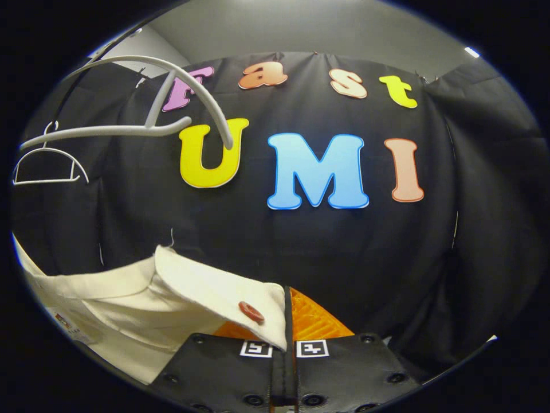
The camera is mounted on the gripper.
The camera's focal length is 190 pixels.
**Distance of point <250, 136> from camera < 1000 mm? True or false?**
true

**What distance is point <152, 161> from the camera at? No need to be exact.**
617 mm

**Distance from point <250, 136> to point <381, 187>? No need to be exact.**
518 mm

**Camera distance of point <349, 100>? No need to be exact.**
592 mm

**Depth to point <372, 214>, please. No need to be exact.**
591 mm

**I'm wondering how far point <224, 251> is from point <241, 154>. No need to be exact.**
383 mm

**Tell me if point <381, 187> is nearer to the camera than 340 mm. True or false?**
false

